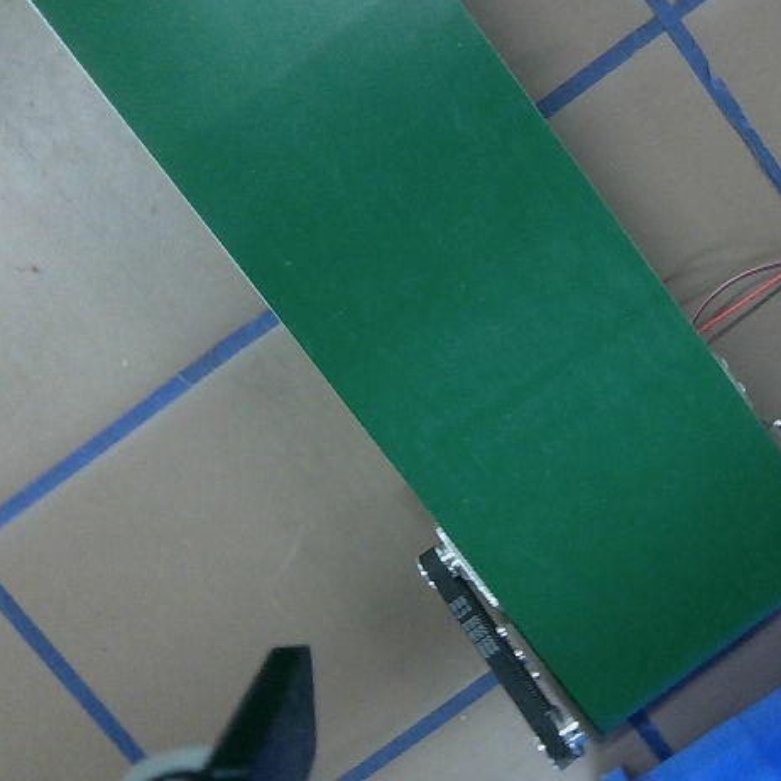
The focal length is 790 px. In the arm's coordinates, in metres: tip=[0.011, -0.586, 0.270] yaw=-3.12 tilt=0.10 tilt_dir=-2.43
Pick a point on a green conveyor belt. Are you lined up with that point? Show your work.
Green conveyor belt: at (333, 114)
Going straight down, the gripper lands at: (482, 480)
Error right in the picture ≈ -0.062 m
Error up in the picture ≈ 0.164 m
Picture right, in the arm's axes = (cos(yaw), sin(yaw)) = (cos(-3.12), sin(-3.12)) = (-1.000, -0.022)
Picture up, in the arm's axes = (-sin(yaw), cos(yaw)) = (0.022, -1.000)
Move = error right * picture right + error up * picture up = -0.062 * (-1.000, -0.022) + 0.164 * (0.022, -1.000) = (0.066, -0.163) m
New position = tip + move = (0.011, -0.586) + (0.066, -0.163) = (0.077, -0.749) m
Length of the move = sqrt(0.066^2 + (-0.163)^2) = 0.176 m
Lined up (within 0.02 m)? 0.176 >= 0.02, so no
